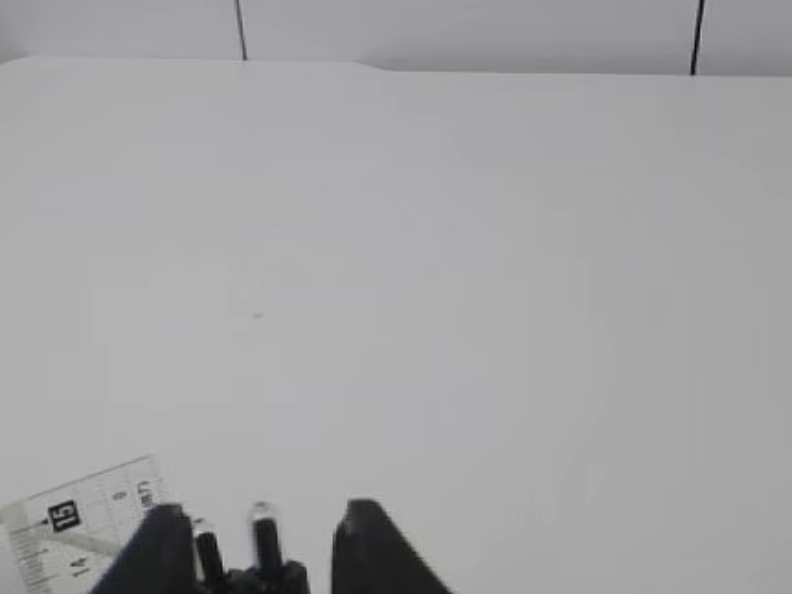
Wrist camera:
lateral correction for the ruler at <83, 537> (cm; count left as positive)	3.3
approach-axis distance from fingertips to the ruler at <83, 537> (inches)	1.7
